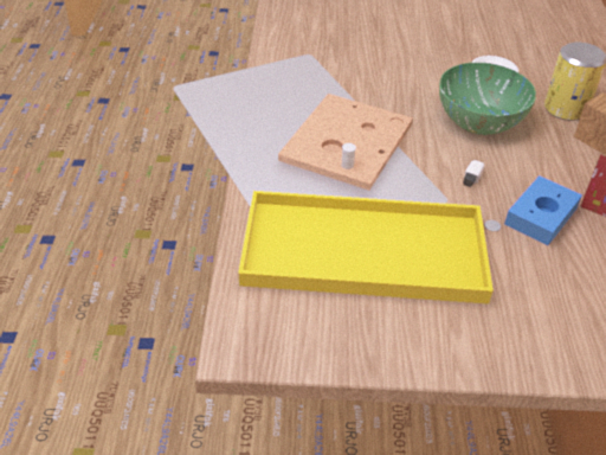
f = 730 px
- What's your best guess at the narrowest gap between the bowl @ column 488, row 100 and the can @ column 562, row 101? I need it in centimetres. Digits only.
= 4.5
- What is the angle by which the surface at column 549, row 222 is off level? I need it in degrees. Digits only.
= 1
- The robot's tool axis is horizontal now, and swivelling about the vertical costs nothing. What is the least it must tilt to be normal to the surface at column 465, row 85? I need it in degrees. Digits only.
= 33
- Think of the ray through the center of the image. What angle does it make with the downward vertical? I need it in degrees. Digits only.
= 46
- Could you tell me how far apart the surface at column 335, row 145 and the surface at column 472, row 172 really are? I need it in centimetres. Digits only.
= 21.8
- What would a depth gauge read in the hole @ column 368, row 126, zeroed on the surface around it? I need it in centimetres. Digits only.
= 0.9
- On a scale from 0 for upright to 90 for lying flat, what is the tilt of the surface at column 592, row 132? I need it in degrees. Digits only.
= 0
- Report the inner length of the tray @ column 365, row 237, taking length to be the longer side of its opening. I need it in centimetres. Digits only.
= 31.1
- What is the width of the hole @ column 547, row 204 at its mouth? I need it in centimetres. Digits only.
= 3.4
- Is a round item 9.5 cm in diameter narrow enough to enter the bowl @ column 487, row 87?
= Yes.
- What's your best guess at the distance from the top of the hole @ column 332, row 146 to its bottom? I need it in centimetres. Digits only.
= 1.1
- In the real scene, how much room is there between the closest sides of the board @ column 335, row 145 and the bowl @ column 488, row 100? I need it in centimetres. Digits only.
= 5.1
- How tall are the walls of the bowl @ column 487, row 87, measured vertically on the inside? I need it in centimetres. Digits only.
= 6.0
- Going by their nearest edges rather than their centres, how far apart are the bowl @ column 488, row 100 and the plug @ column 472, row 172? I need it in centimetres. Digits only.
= 6.4
